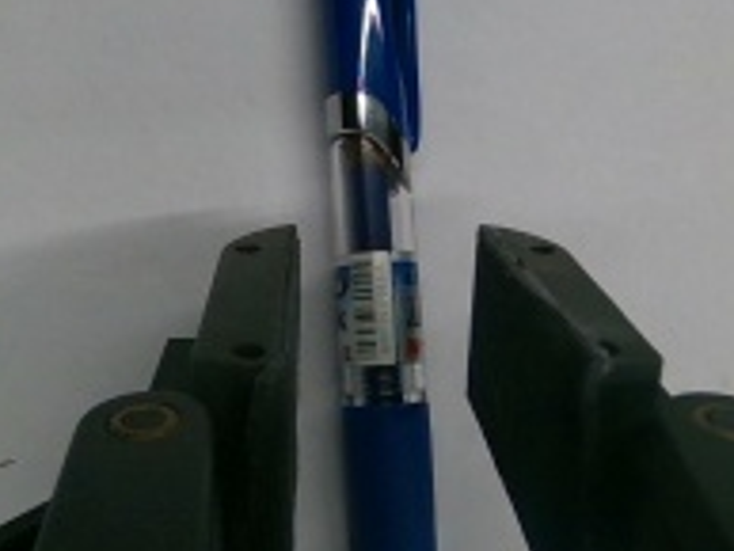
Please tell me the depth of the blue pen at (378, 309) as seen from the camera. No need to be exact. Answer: It's 10 cm away.
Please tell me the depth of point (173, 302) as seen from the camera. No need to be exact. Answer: It's 11 cm away.
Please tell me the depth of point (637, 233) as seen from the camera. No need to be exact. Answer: It's 14 cm away.
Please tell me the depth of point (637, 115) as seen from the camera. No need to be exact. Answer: It's 14 cm away.
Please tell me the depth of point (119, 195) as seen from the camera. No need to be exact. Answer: It's 11 cm away.
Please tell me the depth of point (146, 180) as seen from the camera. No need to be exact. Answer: It's 11 cm away.
